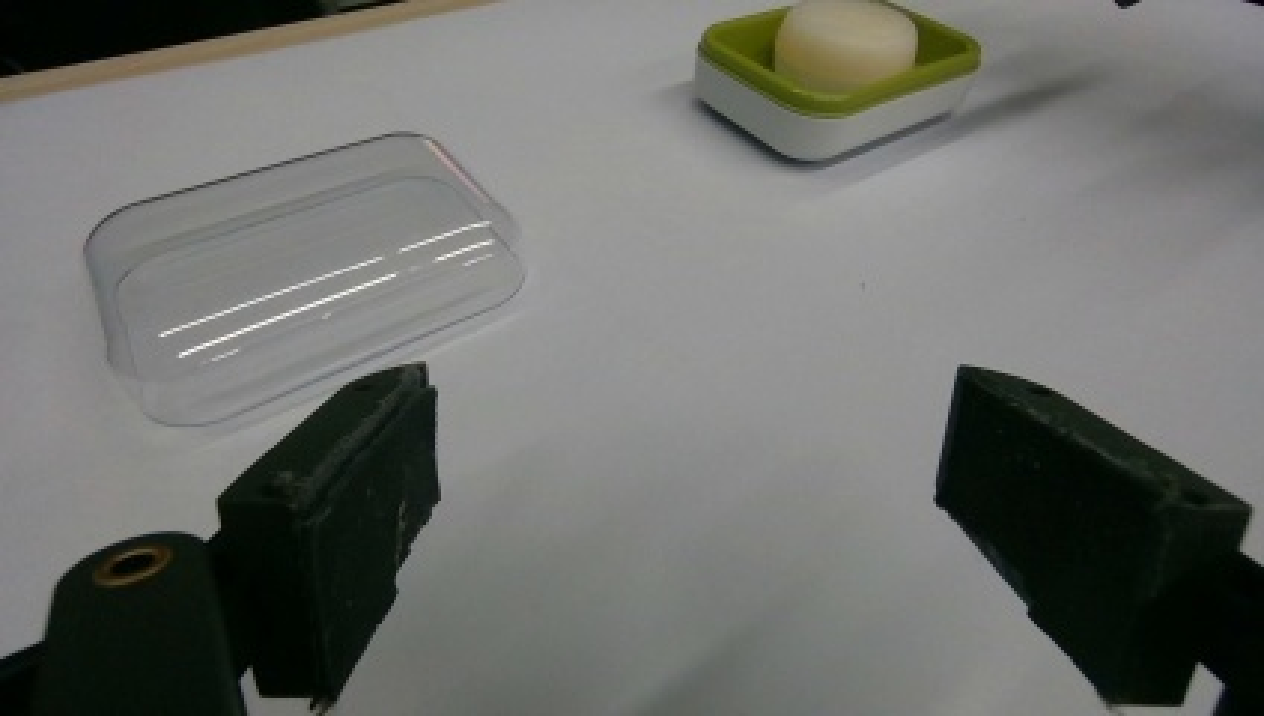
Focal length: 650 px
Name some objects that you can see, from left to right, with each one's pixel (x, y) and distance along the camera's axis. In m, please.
clear plastic lid: [222, 299], 0.217 m
green and white soap dish: [734, 76], 0.307 m
cream soap bar: [824, 46], 0.303 m

